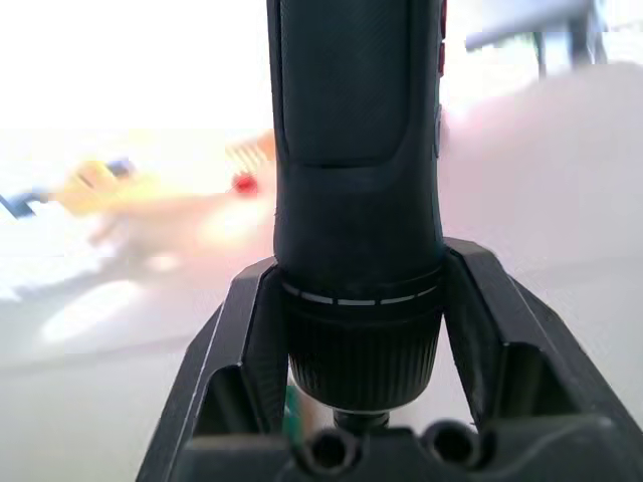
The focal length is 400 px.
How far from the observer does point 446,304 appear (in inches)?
3.39

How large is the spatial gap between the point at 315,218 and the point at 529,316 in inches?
1.62

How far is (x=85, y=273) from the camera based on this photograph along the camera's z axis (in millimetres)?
470

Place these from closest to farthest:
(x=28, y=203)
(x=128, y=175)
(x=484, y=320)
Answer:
1. (x=484, y=320)
2. (x=128, y=175)
3. (x=28, y=203)

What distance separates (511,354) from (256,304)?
44 millimetres

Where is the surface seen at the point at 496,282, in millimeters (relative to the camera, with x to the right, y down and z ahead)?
(31, 8, 70)

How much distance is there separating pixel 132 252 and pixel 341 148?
1.552ft

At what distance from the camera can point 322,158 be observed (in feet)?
0.240

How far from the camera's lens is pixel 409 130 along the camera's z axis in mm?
71

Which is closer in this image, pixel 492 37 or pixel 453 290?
pixel 453 290

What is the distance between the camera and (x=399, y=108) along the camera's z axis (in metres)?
0.069

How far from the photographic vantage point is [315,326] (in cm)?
8.1

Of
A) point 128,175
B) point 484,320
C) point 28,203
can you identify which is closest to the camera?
point 484,320

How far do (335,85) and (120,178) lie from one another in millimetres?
541

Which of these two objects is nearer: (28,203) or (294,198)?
(294,198)

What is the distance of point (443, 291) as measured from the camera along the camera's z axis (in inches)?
3.31

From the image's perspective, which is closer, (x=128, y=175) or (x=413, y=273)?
(x=413, y=273)

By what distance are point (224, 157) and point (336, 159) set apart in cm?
46.5

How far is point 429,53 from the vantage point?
2.71 inches

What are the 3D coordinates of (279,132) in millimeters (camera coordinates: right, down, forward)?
(-8, -21, 76)

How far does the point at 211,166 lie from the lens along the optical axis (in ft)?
1.704

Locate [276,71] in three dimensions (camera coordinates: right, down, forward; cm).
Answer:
(-0.8, -3.1, 7.3)
